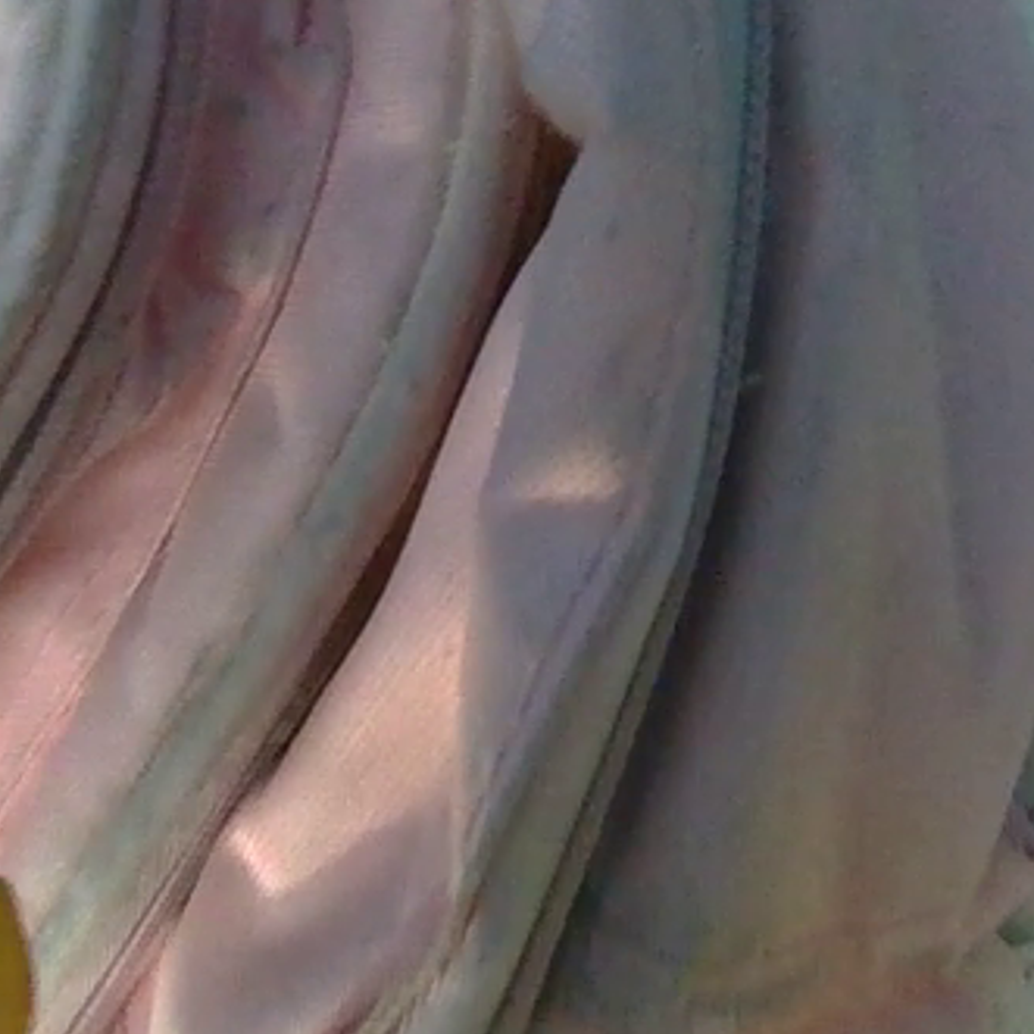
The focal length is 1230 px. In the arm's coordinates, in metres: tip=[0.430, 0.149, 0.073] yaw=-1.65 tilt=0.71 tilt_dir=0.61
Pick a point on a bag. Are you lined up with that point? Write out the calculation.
Bag: pixel (310, 379)
Where the gripper would land if lowered straight down: (550, 938)
Gap right in the picture ≈ -0.021 m
Gap up in the picture ≈ 0.044 m
Picture right, in the arm's axes = (cos(yaw), sin(yaw)) = (cos(-1.65), sin(-1.65)) = (-0.079, -0.997)
Picture up, in the arm's axes = (-sin(yaw), cos(yaw)) = (0.997, -0.079)
Move = gap right · picture right + gap up · picture up = -0.021 · (-0.079, -0.997) + 0.044 · (0.997, -0.079) = (0.046, 0.017) m
Target = tip + move = (0.430, 0.149) + (0.046, 0.017) = (0.476, 0.166) m
Length of the move = √(0.046² + 0.017²) = 0.049 m
Lined up (within 0.02 m)? 0.049 ≥ 0.02, so no
